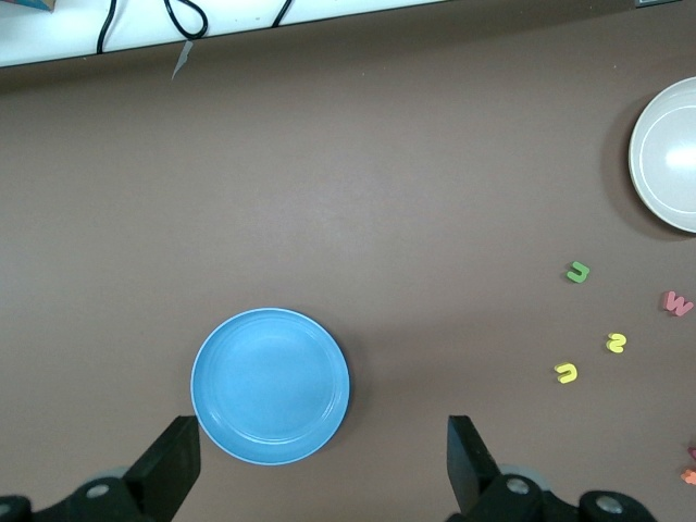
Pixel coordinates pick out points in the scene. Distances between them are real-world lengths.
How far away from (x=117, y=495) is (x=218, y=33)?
587mm

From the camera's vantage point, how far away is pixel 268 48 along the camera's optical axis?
0.55 meters

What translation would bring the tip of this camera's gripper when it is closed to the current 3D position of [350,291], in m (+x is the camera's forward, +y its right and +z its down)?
(0.383, 0.009, -0.028)

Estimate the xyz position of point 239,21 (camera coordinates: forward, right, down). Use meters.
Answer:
(0.543, -0.145, -0.318)

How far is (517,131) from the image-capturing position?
54.6 centimetres

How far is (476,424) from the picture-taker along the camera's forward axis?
1.801 ft

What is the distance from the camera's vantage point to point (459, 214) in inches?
21.51

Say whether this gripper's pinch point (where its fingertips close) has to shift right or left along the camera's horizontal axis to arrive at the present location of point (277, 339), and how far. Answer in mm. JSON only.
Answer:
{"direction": "left", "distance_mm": 84}

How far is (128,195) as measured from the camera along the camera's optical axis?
0.55m

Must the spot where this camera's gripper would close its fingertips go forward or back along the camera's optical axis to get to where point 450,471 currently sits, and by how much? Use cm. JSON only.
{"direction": "back", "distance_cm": 1.9}

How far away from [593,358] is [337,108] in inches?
18.39

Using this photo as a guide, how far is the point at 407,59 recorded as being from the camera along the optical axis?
546 millimetres

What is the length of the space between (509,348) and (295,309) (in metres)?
0.28

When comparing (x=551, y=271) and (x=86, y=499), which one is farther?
(x=551, y=271)

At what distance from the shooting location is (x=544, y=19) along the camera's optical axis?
546mm

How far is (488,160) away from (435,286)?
17.8 centimetres

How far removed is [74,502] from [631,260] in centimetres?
62.5

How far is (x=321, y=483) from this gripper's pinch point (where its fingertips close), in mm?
447

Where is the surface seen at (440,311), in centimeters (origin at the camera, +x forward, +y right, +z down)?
(54.7, 11.6, 5.9)

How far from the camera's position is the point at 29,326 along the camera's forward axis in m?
0.55

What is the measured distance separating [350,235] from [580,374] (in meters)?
0.35

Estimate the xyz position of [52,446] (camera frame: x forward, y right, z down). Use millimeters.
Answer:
(549, -393, 238)

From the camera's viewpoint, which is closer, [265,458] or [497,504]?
[497,504]

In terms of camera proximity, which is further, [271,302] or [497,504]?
[271,302]

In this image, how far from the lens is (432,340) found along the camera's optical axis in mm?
548
